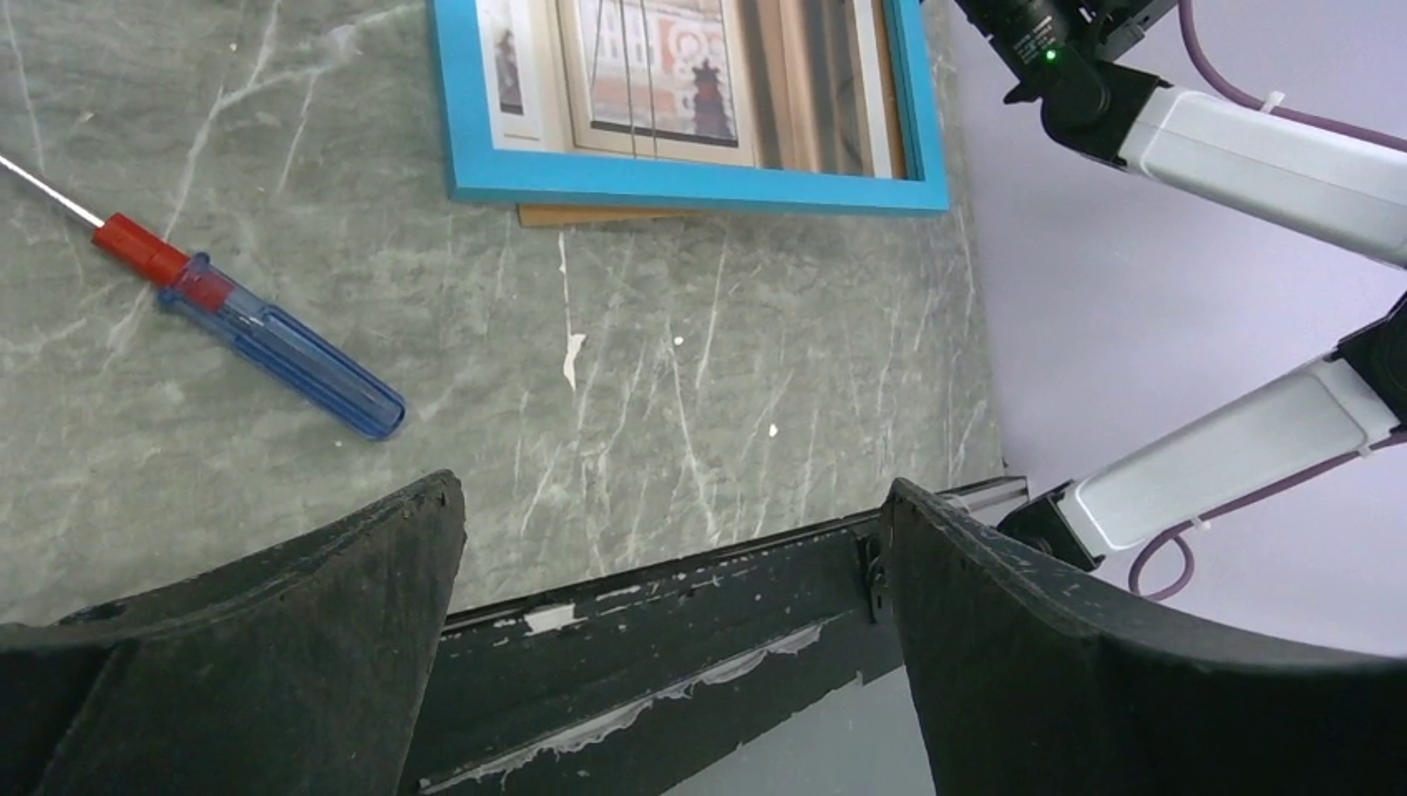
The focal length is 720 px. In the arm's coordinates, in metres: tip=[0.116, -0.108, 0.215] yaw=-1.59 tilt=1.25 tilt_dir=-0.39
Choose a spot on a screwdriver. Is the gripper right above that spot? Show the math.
Screwdriver: at (266, 335)
Spot straight below the gripper: (304, 510)
Gap right in the image: about -0.027 m
Gap up in the image: about 0.064 m
Image right, in the arm's axes = (cos(yaw), sin(yaw)) = (cos(-1.59), sin(-1.59)) = (-0.019, -1.000)
Image up, in the arm's axes = (-sin(yaw), cos(yaw)) = (1.000, -0.019)
Move = gap right * image right + gap up * image up = -0.027 * (-0.019, -1.000) + 0.064 * (1.000, -0.019) = (0.065, 0.026) m
Goal = tip + move = (0.116, -0.108) + (0.065, 0.026) = (0.181, -0.082) m
Distance to move = sqrt(0.065^2 + 0.026^2) = 0.070 m
Lined up (within 0.02 m)? 0.070 >= 0.02, so no
